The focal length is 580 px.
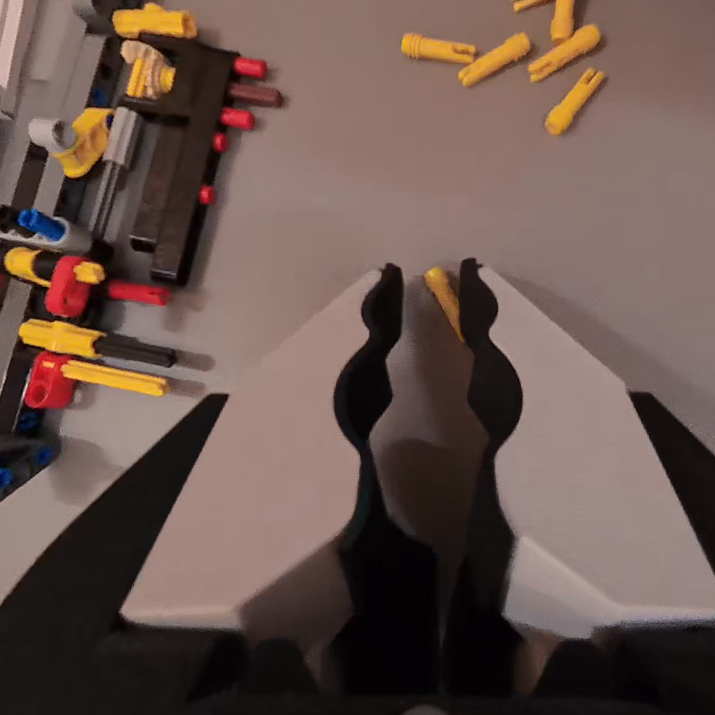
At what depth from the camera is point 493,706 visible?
0.172 feet

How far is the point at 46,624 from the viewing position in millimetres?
69

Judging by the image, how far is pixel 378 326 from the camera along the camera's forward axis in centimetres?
12.1

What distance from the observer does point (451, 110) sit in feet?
0.522

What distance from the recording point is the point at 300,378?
0.101 meters
